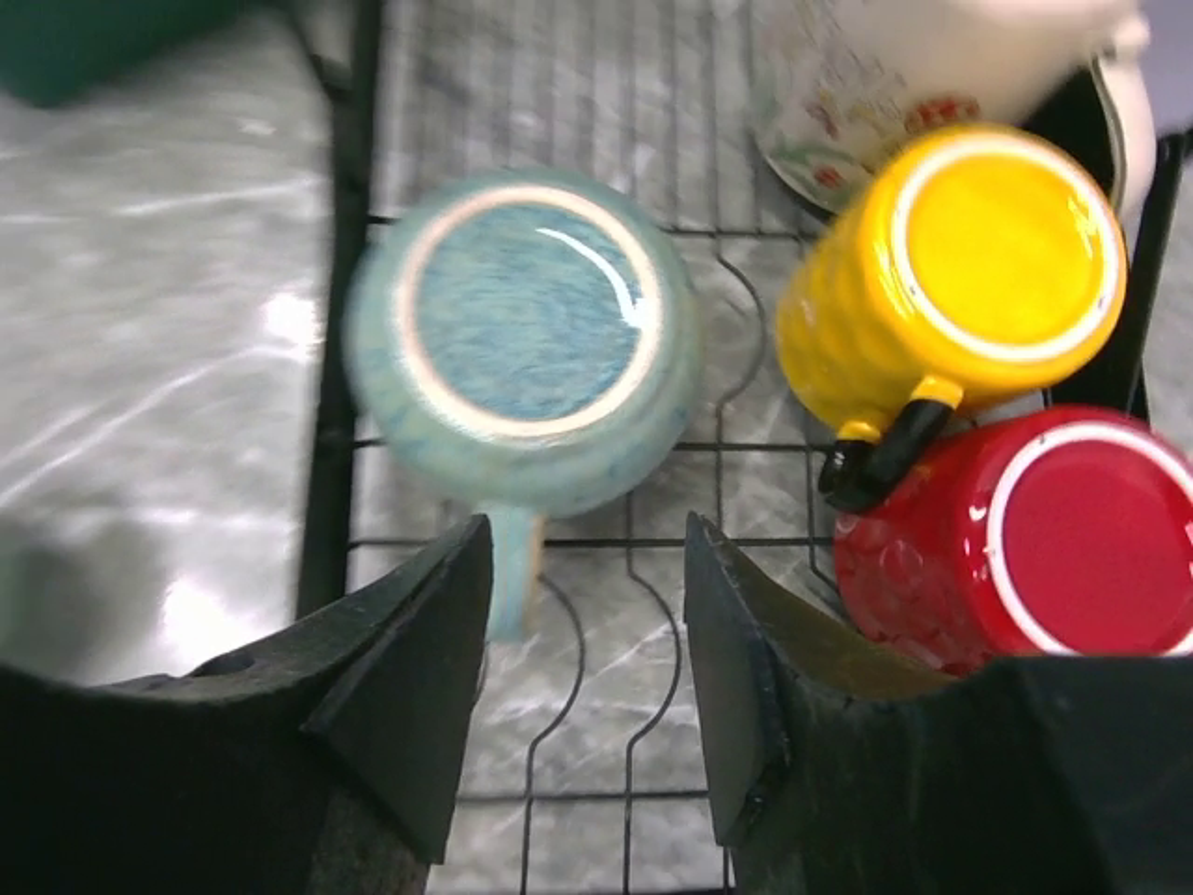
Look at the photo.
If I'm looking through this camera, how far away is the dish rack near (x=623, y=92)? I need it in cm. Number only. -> 33.1
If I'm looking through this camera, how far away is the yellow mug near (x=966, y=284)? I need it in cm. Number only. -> 21.0
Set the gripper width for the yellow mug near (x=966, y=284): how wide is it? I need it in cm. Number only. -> 7.4
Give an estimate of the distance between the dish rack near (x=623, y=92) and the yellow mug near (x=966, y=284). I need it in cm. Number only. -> 19.2
